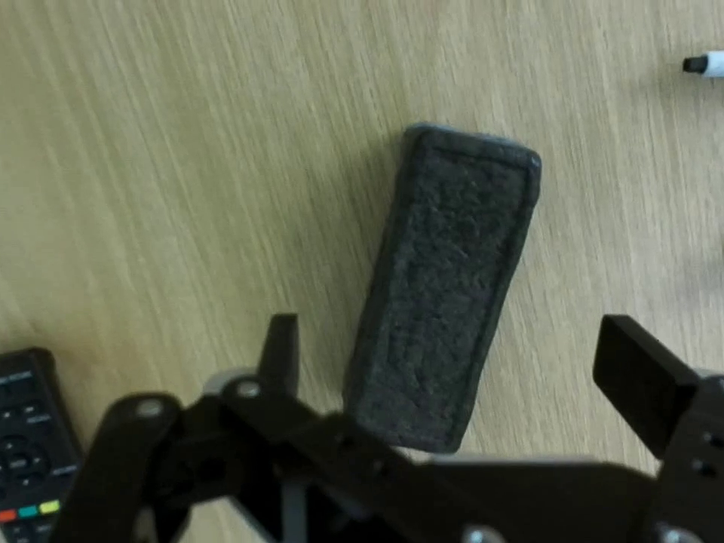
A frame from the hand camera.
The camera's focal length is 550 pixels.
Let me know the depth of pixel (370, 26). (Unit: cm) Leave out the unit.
21.4
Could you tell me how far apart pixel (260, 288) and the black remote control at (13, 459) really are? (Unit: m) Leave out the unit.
0.137
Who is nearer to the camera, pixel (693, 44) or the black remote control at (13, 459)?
pixel (693, 44)
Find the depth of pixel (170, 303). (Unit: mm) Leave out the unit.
250
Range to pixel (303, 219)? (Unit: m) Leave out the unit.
0.236
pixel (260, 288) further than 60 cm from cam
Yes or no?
no
